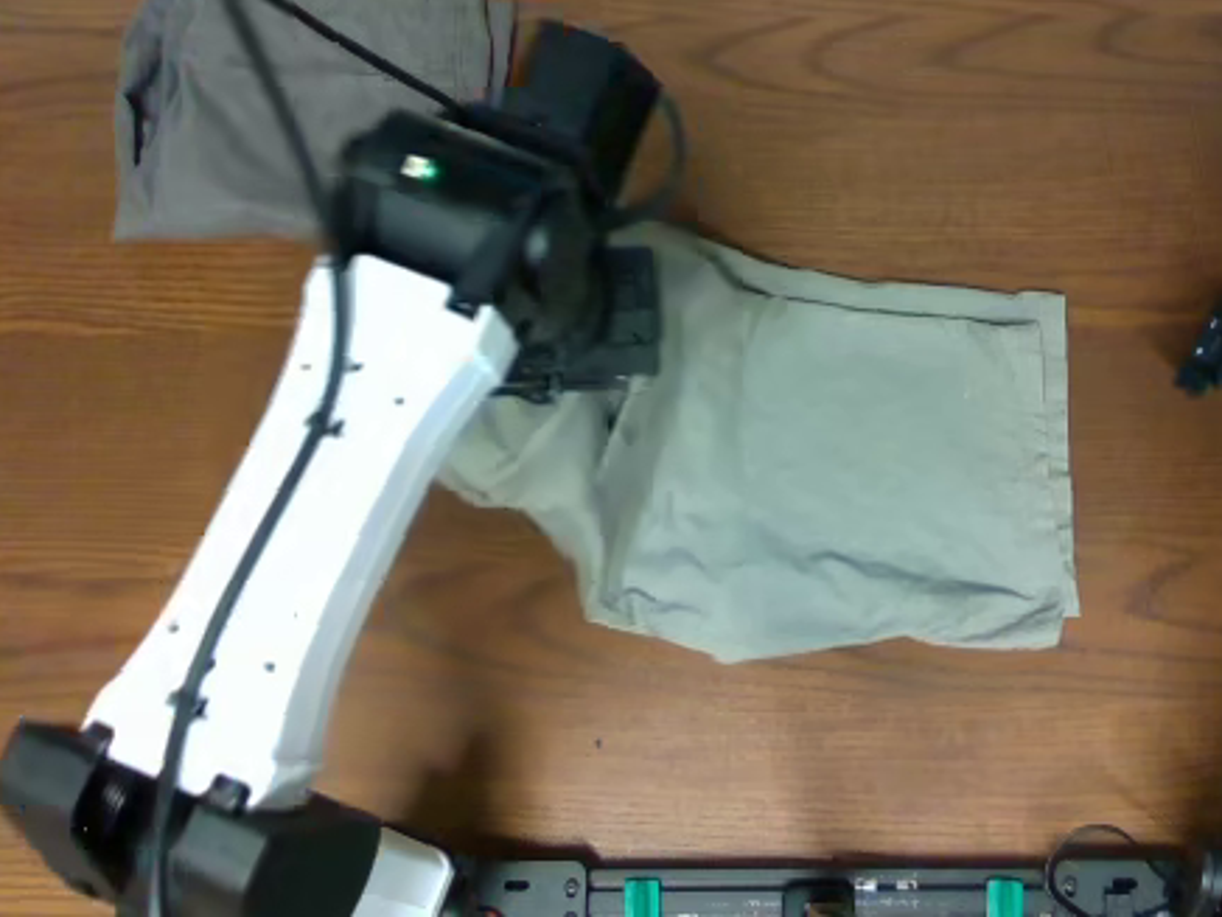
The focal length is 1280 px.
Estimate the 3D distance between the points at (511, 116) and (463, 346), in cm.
12.4
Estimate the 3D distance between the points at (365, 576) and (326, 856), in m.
0.097
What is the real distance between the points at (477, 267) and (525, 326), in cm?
4.6
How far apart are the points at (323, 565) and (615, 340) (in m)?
0.237
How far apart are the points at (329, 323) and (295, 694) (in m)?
0.123
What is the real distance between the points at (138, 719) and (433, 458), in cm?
12.5
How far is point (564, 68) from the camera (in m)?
0.515
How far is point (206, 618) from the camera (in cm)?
40.8
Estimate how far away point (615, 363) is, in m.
0.621
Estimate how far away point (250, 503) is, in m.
0.420
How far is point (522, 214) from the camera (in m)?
0.443
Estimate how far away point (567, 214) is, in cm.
46.1
